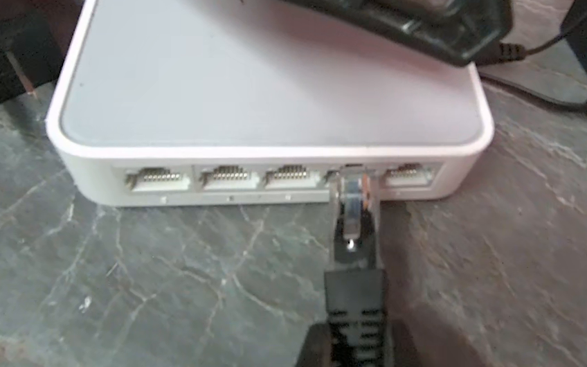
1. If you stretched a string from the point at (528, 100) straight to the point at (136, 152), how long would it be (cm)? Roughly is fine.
12 cm
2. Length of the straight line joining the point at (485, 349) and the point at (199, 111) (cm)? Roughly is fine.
9 cm
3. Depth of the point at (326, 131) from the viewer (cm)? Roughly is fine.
11 cm
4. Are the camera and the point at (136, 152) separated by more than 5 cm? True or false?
true
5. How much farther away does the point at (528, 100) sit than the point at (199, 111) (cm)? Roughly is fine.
4 cm
